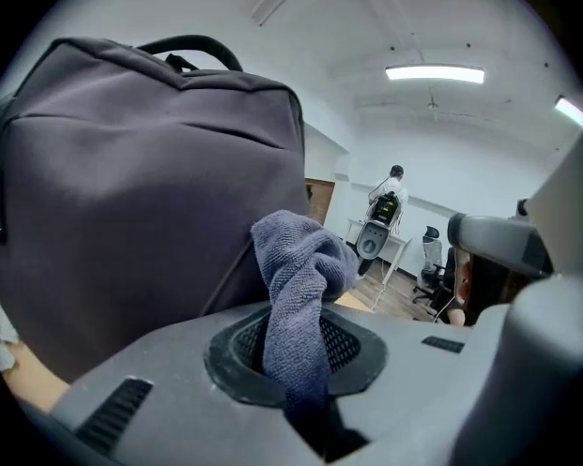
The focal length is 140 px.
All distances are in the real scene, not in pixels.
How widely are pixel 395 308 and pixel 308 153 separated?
429.8 cm

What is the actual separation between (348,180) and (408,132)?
1.670 meters

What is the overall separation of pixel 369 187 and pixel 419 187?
1027 mm

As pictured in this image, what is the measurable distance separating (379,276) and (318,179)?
288.0 centimetres

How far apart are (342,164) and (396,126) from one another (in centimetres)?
148.3

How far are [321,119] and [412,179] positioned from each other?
2.042 m

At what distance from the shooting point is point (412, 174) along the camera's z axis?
2.103 meters

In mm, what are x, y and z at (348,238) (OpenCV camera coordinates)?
(1308, 132, 3112)

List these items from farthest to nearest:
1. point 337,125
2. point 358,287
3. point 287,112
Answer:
point 337,125
point 358,287
point 287,112

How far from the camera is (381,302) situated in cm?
156.4

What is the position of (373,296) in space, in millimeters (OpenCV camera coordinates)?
(1083, 854, 1650)

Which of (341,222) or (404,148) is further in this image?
(341,222)

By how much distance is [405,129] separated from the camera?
1.986 m

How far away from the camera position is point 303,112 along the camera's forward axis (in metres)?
1.870

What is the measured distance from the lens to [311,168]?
3952mm

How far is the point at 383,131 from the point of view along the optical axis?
7.595 feet

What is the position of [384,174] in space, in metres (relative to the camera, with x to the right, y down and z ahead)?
(1.922, -1.199, 2.502)

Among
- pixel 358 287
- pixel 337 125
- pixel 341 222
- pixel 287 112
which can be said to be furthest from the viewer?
pixel 341 222

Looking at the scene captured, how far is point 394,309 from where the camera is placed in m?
1.449

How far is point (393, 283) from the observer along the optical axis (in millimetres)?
2040

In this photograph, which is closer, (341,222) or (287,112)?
(287,112)

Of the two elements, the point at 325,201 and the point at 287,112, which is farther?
the point at 325,201

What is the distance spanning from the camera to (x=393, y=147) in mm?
2247
